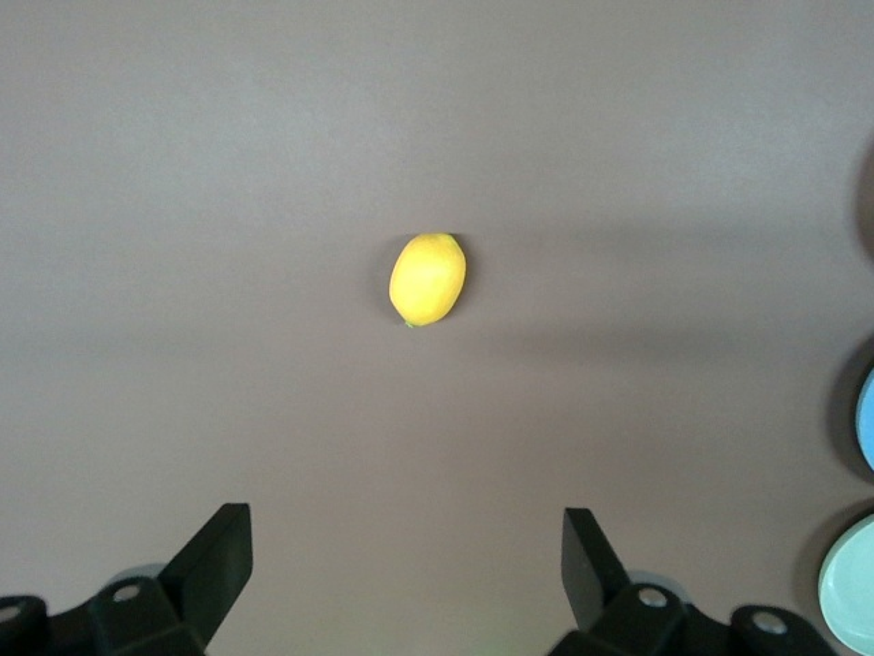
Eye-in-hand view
The real width of the dimpled lemon is roughly 6.2 centimetres.
Along the camera's viewing axis, the dimpled lemon is 44.9 centimetres out.
